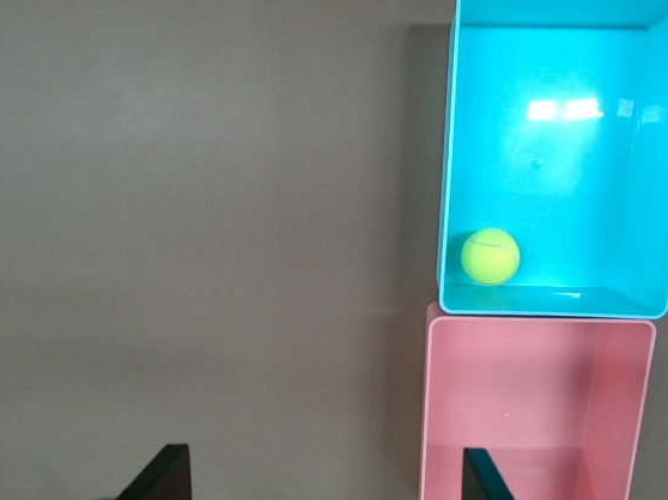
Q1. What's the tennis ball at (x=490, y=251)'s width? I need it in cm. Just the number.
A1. 6.3

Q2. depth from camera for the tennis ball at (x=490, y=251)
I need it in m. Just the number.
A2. 0.515

